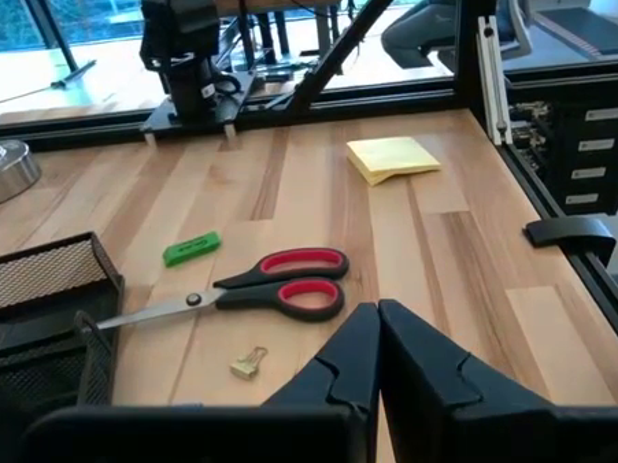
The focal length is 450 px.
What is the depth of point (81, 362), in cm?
26.0
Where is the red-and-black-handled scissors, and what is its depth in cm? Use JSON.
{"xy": [298, 271], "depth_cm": 33.7}
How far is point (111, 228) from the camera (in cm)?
43.0
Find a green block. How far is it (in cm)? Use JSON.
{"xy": [178, 254], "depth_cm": 37.3}
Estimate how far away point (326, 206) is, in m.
0.420
